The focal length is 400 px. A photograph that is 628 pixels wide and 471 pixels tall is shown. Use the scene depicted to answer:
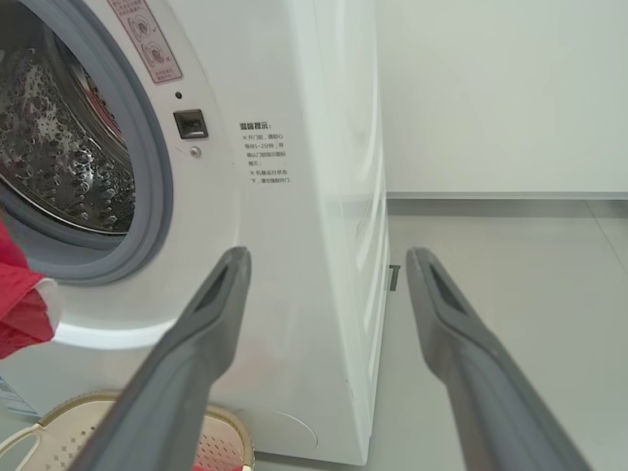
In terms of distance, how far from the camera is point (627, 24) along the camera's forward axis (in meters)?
0.690

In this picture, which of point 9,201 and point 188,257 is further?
point 9,201

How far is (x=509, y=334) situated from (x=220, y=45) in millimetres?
647

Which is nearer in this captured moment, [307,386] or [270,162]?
[270,162]

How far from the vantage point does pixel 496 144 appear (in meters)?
0.850

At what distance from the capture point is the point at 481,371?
0.243 feet

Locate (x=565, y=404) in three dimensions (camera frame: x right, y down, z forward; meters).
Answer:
(0.360, 0.241, 0.553)

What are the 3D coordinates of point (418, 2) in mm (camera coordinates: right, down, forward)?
(191, -431, 742)

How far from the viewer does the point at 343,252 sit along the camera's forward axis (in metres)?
0.361

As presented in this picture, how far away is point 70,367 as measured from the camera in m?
0.493

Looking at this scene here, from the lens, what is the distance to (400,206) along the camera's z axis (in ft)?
3.599

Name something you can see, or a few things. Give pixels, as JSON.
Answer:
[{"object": "steel drum", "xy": [37, 135]}]

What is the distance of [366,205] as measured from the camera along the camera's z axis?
52.4 cm

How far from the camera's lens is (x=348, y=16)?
40.6cm

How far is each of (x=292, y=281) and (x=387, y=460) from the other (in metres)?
0.345

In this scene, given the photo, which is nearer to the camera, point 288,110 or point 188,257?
point 288,110

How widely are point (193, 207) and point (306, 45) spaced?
0.531 ft

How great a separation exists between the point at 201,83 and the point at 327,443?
42.8 centimetres
